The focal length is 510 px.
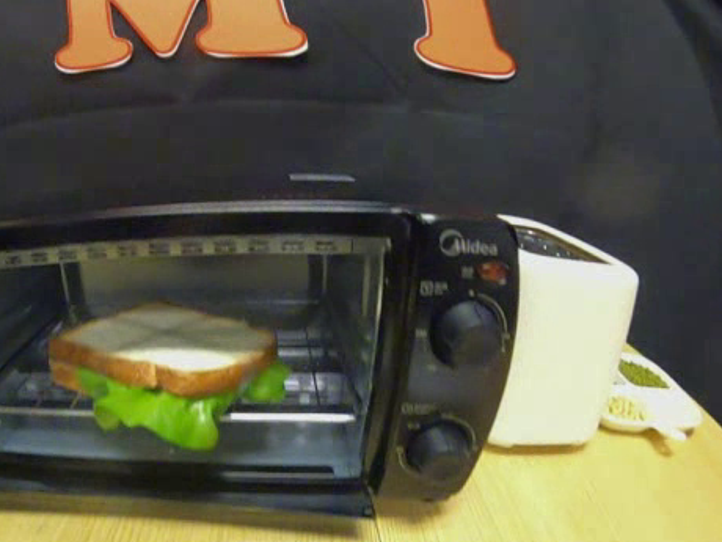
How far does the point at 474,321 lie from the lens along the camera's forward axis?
0.23 metres

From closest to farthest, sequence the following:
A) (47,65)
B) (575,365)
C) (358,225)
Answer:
1. (358,225)
2. (575,365)
3. (47,65)

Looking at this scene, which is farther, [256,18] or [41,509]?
[256,18]

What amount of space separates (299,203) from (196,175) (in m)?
0.48

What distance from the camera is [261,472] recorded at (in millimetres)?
248

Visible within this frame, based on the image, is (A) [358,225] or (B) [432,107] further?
(B) [432,107]

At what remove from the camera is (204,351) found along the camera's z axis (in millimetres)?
240

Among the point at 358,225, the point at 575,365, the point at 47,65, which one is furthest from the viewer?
the point at 47,65

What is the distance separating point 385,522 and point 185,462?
0.12 metres

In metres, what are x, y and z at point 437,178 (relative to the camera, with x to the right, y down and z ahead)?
(0.113, -0.147, 0.701)

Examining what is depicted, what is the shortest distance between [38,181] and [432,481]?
2.152ft

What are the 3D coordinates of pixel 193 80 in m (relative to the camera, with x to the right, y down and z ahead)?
(-0.186, -0.297, 0.619)

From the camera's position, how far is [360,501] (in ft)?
0.80

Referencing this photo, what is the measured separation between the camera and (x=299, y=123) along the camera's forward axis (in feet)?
2.15

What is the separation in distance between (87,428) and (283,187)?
0.49 metres

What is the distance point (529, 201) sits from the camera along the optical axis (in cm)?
72.9

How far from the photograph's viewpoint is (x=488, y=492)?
30.1 cm

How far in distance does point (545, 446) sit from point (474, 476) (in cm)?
8.0

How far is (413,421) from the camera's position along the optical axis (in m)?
0.25

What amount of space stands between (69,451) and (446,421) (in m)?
0.21

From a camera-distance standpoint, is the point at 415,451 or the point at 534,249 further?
the point at 534,249

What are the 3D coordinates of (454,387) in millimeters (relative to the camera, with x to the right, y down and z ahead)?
(48, 61, 247)

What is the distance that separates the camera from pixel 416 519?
10.56 inches
